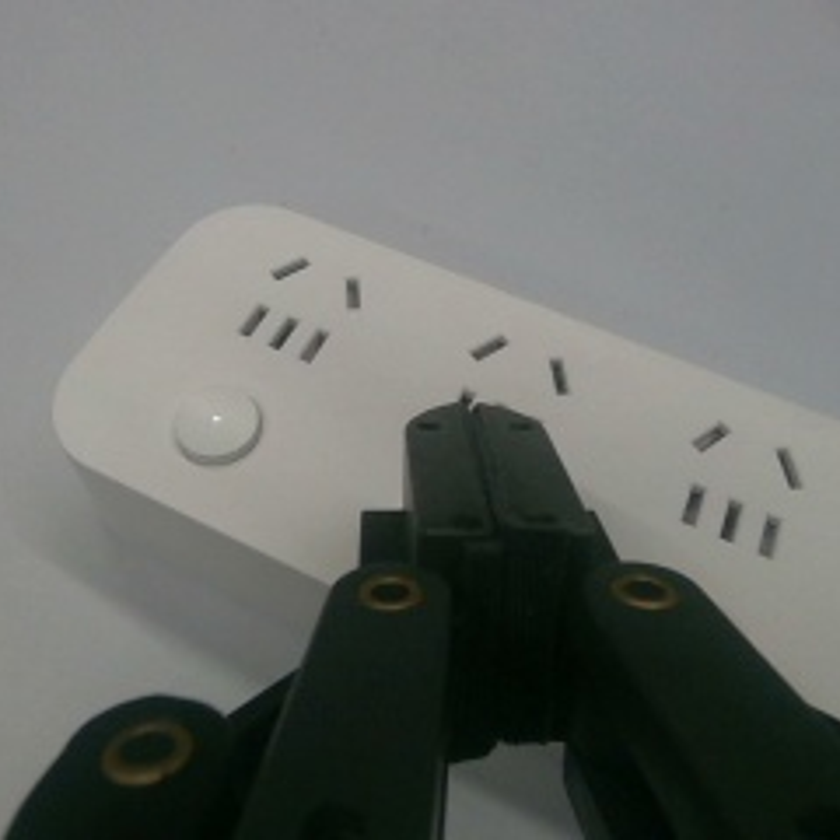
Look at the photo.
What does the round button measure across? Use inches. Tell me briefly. About 0.6 inches.
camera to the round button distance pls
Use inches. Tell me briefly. Roughly 5.2 inches from the viewpoint.
